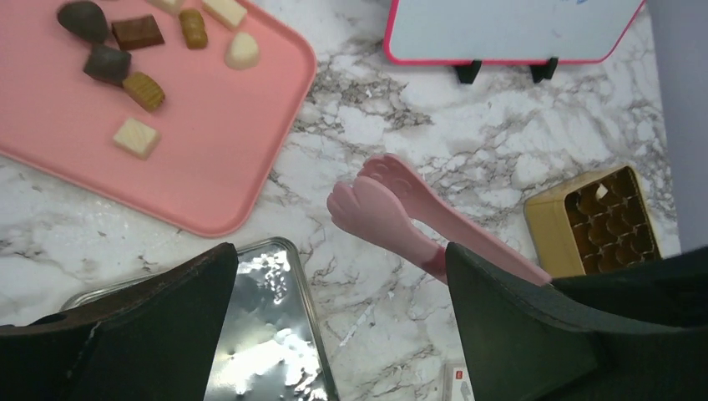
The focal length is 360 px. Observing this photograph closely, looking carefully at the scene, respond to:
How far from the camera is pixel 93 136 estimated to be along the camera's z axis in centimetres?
28.6

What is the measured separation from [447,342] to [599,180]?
29.9cm

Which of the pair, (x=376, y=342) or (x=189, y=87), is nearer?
(x=189, y=87)

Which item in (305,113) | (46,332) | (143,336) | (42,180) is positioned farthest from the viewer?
(305,113)

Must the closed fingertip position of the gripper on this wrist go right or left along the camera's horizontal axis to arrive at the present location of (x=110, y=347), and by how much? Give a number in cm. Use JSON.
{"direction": "left", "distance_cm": 4.2}

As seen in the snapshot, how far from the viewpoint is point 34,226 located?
10.43 inches

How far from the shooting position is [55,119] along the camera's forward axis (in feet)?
0.906

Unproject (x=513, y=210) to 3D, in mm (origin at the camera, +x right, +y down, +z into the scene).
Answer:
(208, 7, 482)

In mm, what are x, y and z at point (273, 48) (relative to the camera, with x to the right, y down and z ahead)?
(-84, -156, 359)

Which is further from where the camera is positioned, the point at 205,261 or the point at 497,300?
the point at 205,261

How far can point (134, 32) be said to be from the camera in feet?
0.963

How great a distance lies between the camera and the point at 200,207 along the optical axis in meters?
0.314

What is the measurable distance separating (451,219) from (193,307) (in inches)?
5.66

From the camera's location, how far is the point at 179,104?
0.315 metres

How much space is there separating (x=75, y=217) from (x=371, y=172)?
0.237 metres

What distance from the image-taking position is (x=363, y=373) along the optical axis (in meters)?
0.362

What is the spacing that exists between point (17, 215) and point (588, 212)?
23.44 inches

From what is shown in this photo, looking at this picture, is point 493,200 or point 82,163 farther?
point 493,200

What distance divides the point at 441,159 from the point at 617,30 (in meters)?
0.360

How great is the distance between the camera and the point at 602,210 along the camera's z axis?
0.489 m

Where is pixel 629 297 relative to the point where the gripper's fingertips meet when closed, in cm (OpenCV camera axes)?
(14.7, 2.9, 3.4)

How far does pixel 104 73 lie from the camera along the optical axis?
27.9 cm

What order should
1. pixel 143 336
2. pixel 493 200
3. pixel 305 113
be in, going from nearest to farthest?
pixel 143 336 < pixel 305 113 < pixel 493 200

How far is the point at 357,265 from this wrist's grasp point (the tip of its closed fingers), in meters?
0.230

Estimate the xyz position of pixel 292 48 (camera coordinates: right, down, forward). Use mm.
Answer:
(-66, -160, 368)

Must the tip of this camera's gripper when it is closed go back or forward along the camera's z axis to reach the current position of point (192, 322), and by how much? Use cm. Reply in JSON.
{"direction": "back", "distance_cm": 4.1}

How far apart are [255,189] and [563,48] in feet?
1.535
